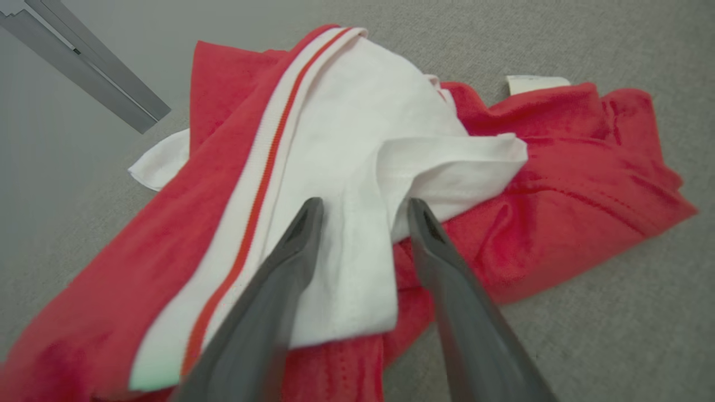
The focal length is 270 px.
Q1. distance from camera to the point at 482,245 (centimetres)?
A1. 10.3 centimetres

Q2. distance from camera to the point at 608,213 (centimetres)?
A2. 9.5 centimetres

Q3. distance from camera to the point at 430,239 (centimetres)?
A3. 8.3 centimetres

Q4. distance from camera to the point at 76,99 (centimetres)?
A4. 42.3 centimetres

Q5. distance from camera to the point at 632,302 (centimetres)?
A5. 10.0 centimetres

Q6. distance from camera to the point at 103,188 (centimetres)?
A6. 22.2 centimetres

